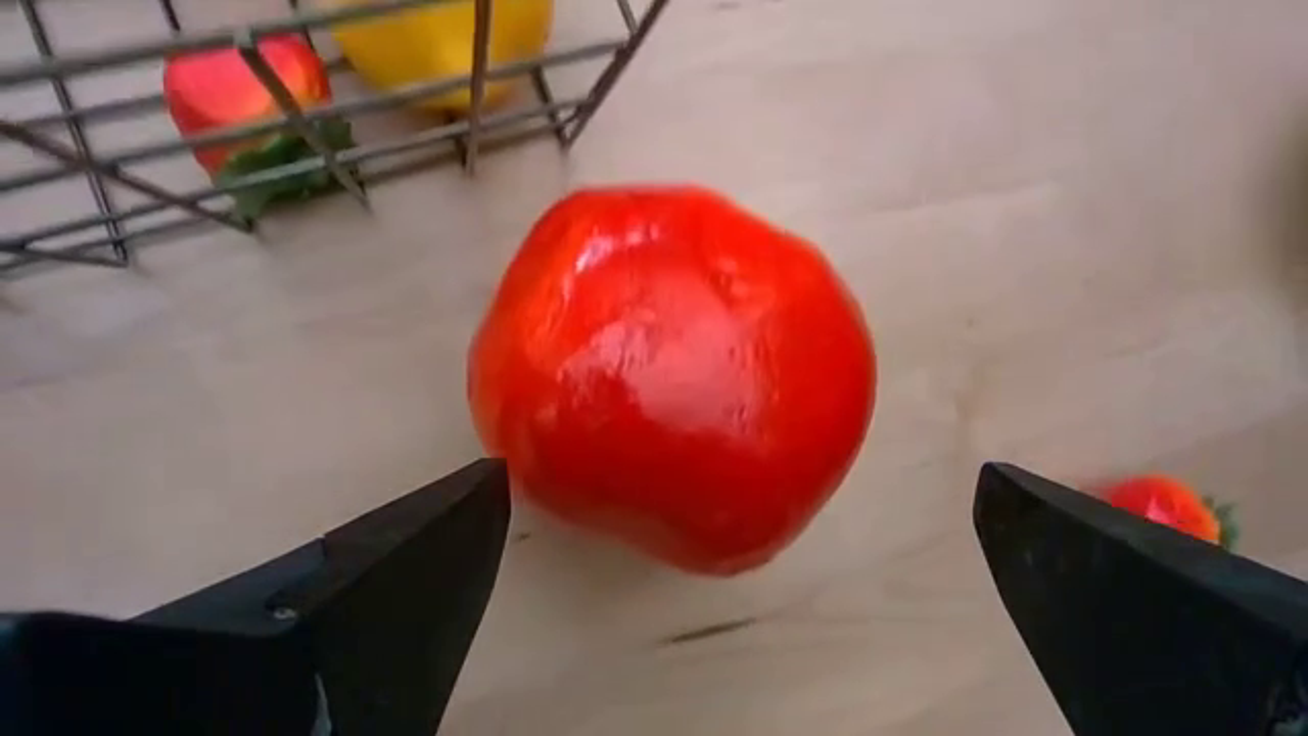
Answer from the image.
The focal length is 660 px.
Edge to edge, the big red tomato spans 7cm.
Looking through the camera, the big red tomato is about 11cm away.
